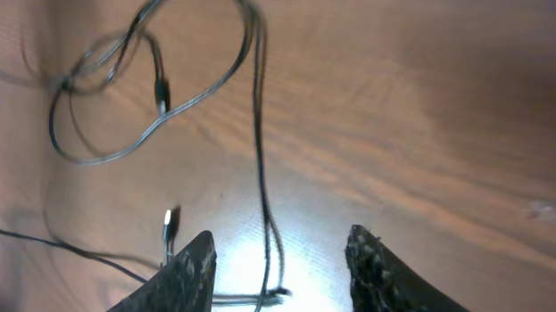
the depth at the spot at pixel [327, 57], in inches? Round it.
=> 11 inches
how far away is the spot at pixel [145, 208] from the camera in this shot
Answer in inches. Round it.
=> 13 inches
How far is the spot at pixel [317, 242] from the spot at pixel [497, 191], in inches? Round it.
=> 6 inches
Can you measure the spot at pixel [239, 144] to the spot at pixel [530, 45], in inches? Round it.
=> 10 inches
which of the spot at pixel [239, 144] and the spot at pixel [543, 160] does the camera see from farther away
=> the spot at pixel [239, 144]
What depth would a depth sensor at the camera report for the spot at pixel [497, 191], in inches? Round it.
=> 9 inches
